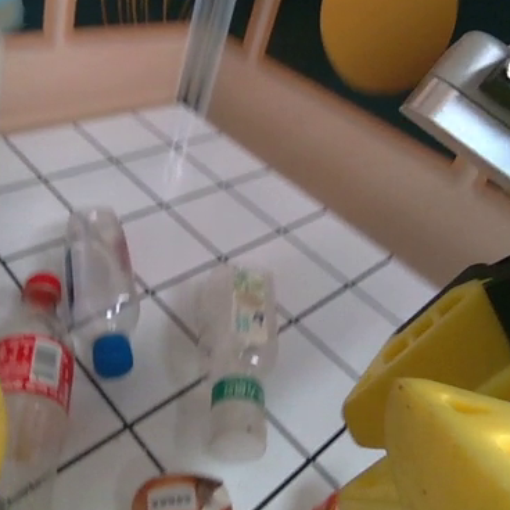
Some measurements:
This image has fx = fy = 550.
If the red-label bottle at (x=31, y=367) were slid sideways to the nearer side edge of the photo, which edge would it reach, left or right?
Left

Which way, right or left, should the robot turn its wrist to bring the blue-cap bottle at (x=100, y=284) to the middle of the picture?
Left

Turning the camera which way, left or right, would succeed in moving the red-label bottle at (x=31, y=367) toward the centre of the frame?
Left

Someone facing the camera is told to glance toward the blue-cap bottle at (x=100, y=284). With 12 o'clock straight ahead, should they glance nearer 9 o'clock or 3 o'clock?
3 o'clock

